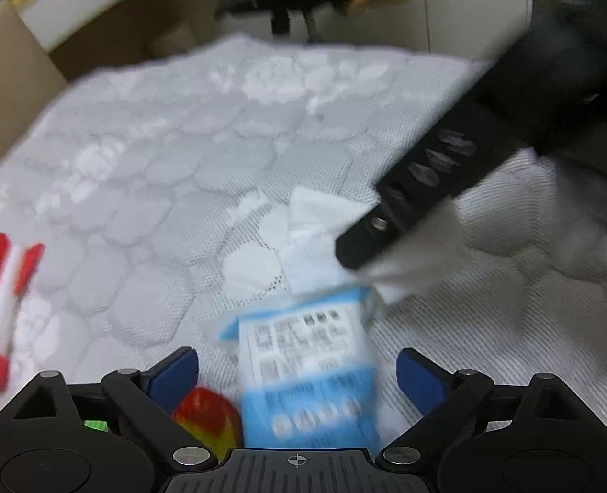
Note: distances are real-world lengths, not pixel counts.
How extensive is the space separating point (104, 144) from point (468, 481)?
0.515 metres

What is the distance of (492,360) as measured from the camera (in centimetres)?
17.6

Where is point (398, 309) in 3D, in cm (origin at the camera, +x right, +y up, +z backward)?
(5.7, -3.7, -20.9)

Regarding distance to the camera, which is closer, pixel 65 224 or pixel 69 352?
pixel 69 352

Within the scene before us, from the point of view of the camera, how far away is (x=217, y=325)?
0.765 ft

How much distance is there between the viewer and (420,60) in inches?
13.98

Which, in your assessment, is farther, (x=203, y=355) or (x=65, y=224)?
(x=65, y=224)

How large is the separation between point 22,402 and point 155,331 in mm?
183

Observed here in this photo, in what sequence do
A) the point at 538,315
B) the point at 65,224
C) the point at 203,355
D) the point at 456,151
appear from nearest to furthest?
the point at 456,151 < the point at 538,315 < the point at 203,355 < the point at 65,224

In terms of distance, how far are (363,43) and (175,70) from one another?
1.007 meters

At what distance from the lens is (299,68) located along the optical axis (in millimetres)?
389

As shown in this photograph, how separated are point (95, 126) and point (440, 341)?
1.801 feet

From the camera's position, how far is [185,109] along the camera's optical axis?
0.404m

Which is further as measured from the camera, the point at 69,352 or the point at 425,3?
the point at 425,3

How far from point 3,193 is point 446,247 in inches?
27.64

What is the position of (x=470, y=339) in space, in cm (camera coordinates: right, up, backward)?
(9.7, -5.3, -18.6)

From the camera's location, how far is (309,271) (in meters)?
0.182

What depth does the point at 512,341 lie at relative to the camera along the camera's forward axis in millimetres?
178

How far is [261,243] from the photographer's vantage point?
261 millimetres

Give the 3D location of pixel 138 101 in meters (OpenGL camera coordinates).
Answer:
(-0.246, 0.222, -0.468)

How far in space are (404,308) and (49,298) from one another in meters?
0.327

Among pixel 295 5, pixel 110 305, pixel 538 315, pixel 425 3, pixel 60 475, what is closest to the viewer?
pixel 60 475

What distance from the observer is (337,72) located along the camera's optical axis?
367mm
